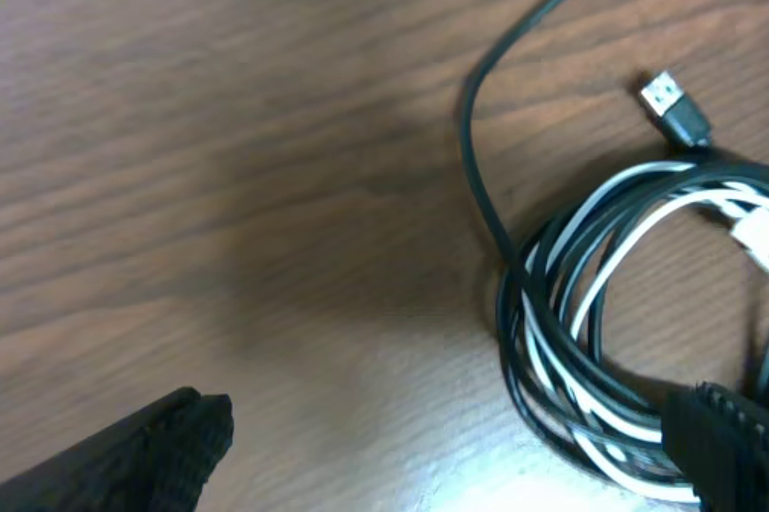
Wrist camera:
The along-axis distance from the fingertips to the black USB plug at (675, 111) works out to 11.8 centimetres.
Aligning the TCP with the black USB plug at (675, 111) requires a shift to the right.
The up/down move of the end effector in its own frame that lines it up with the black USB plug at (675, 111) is 3.4 centimetres up.
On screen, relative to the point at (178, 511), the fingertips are higher.
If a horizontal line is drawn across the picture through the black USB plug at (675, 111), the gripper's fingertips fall below it.
